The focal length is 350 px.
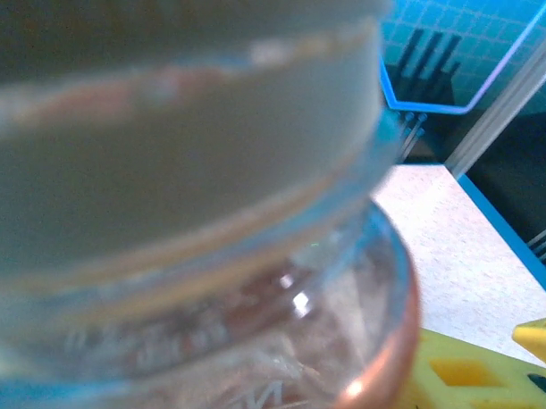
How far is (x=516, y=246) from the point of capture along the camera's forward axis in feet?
2.410

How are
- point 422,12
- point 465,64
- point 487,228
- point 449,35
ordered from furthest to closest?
1. point 487,228
2. point 465,64
3. point 449,35
4. point 422,12

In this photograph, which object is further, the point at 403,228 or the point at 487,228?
the point at 487,228

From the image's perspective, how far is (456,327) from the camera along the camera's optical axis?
0.551 m

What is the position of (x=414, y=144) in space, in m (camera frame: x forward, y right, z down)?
(0.804, 0.329, -0.140)

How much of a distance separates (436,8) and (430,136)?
0.305 meters

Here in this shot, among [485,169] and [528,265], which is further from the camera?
[485,169]

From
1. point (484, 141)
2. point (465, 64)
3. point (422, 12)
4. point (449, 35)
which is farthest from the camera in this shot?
point (484, 141)

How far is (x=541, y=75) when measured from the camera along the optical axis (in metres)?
0.692

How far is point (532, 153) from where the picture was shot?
72.9 centimetres

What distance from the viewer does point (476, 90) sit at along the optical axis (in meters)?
0.725

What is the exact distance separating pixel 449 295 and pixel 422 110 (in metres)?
0.380

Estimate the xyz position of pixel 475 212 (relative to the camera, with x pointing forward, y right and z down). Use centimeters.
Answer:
(76.9, 45.5, 1.9)

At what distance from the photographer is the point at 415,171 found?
0.819 m

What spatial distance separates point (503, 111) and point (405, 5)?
0.388 m

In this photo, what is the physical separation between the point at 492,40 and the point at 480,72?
2.59 inches

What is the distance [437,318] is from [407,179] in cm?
33.9

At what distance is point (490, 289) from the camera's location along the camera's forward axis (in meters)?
0.624

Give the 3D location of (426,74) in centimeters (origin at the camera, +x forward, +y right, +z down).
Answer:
(65.7, 29.3, -24.8)

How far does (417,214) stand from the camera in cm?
71.7

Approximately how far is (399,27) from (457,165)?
0.447 meters

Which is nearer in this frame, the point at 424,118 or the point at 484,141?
the point at 424,118

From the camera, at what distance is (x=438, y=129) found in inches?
31.07
